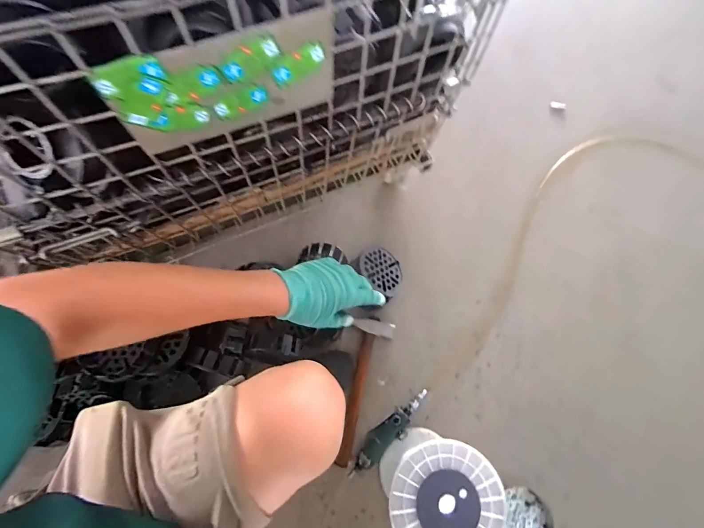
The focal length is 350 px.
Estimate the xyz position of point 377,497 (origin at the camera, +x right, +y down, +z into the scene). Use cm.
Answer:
(5.3, 48.6, 72.1)

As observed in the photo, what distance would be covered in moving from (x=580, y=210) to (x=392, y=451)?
31.37 inches

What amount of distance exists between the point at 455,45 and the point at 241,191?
41.4cm

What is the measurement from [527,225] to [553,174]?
0.180 meters

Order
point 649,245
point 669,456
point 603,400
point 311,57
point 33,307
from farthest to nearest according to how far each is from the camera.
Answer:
point 649,245 → point 603,400 → point 669,456 → point 311,57 → point 33,307

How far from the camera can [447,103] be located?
0.660 meters

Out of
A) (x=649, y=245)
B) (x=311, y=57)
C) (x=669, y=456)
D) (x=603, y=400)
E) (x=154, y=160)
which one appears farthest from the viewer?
(x=649, y=245)

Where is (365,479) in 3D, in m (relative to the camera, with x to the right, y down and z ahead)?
(0.029, 0.460, 0.740)

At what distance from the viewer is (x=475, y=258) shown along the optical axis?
2.930 feet

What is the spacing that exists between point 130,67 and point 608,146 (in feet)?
3.738

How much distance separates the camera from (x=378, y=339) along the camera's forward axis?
0.834m

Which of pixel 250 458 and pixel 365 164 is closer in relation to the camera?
pixel 250 458

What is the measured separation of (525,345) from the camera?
2.772 feet

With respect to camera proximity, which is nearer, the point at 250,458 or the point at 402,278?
the point at 250,458

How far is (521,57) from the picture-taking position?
112.7 centimetres

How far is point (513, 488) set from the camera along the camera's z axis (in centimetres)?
75.4

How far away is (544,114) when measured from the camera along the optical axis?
42.20 inches

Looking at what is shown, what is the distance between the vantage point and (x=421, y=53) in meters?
0.487

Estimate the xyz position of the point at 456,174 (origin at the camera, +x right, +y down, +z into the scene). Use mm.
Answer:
(275, -236, 912)

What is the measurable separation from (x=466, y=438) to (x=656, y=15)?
1.565 metres

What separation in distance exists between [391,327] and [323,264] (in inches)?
15.29

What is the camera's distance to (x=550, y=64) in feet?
3.685
